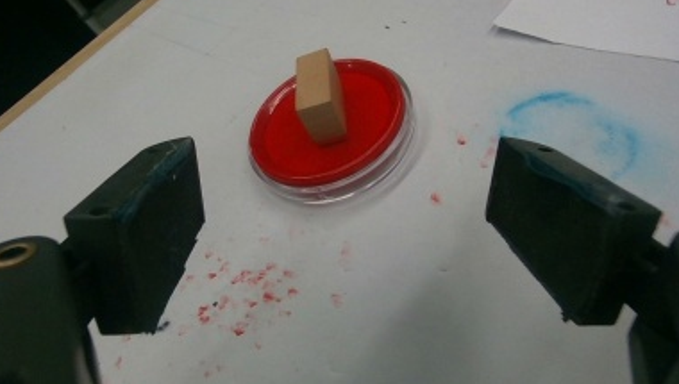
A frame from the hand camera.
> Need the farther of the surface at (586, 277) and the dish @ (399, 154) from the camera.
The dish @ (399, 154)
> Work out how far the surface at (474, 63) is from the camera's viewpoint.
Approx. 18.7 cm
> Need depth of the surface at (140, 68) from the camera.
Approx. 30.4 cm
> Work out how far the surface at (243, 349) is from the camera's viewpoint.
Approx. 14.5 cm
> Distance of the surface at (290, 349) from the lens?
Approx. 13.9 cm
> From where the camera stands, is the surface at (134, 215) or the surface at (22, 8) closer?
The surface at (134, 215)
